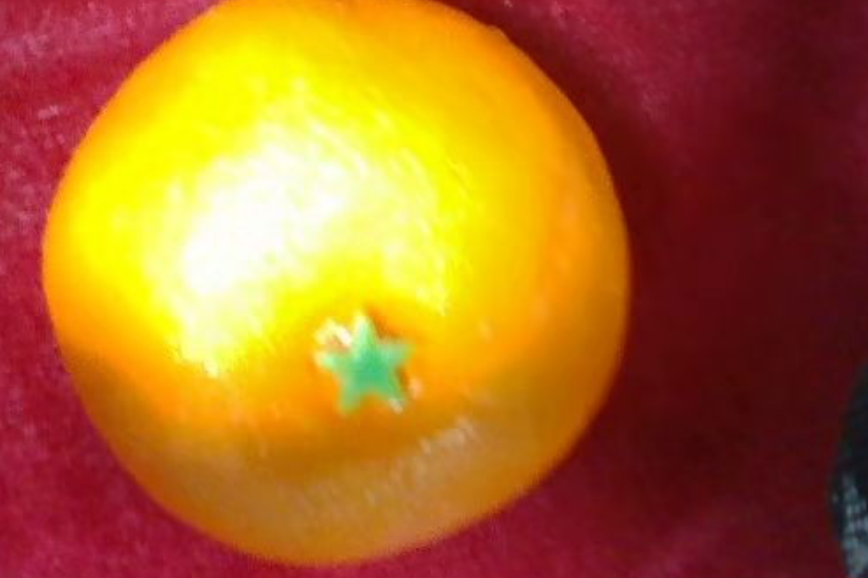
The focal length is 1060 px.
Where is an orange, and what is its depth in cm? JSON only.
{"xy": [334, 238], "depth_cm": 11.6}
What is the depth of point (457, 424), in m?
0.122
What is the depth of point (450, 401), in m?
0.121
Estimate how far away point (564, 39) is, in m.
0.170
